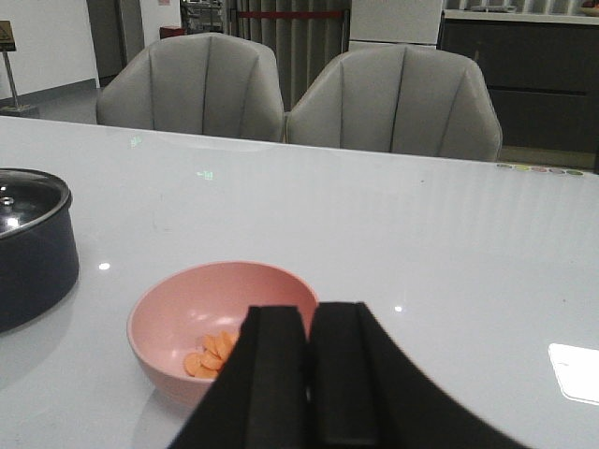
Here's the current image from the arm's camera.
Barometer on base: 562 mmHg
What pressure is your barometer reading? 562 mmHg
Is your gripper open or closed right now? My gripper looks closed.
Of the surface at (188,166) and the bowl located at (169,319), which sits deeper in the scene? surface at (188,166)
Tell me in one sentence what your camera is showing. A white table with a pink bowl holding some orange pieces, a dark round pot at the left, and grey chairs behind.
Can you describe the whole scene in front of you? I'm looking across a white tabletop with a pink bowl that has a few orange pieces in it, and a dark round pot partly in view on the left. A flat white rectangular item lies at the right edge, and my dark gripper is at the bottom. Two grey padded chairs stand on the far side of the table, with cabinets or furniture behind them.
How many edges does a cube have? Twelve edges
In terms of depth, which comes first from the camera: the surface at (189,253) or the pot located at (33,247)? pot located at (33,247)
